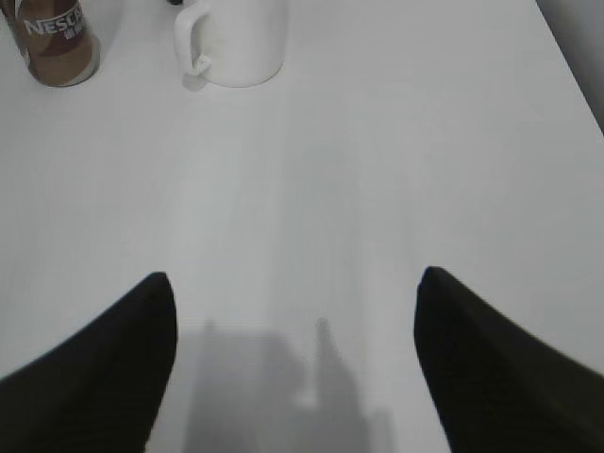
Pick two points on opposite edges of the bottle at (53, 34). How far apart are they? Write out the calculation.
Physical size ≈ 5.4 cm
Edges: (20, 50), (85, 20)
Size in pixels = √((85 - 20)² + (50 - 20)²) = 72 px
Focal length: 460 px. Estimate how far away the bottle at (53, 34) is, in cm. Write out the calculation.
Depth = focal length × physical size / size in pixels = 460 × 5.4 / 72 = 34.5 cm
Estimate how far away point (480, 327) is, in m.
0.09
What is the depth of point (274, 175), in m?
0.35
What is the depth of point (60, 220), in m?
0.32
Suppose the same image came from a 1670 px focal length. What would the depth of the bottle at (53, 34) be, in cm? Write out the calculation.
Depth = focal length × physical size / size in pixels = 1670 × 5.4 / 72 = 125.2 cm
